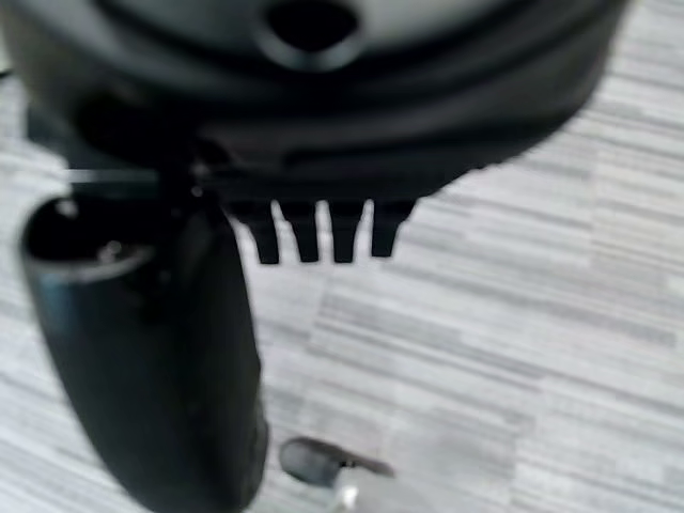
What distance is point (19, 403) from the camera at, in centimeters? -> 64.4
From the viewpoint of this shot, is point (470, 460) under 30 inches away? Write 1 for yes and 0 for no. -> 1
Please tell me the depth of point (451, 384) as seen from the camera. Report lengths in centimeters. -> 57.4
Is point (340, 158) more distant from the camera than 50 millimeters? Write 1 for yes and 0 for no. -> 1
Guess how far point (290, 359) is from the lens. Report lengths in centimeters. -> 60.1
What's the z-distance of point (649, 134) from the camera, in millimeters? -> 694
